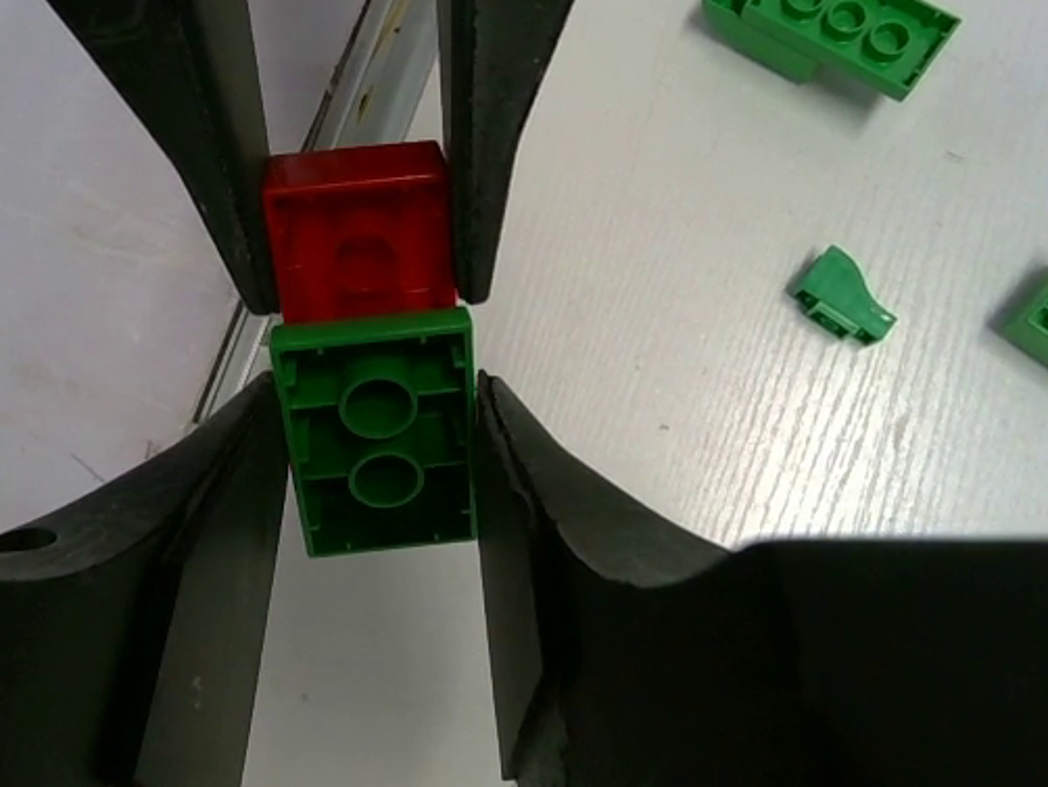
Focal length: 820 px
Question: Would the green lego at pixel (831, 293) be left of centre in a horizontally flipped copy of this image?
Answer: yes

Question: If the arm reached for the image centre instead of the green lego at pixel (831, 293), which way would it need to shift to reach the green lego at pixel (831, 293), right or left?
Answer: right

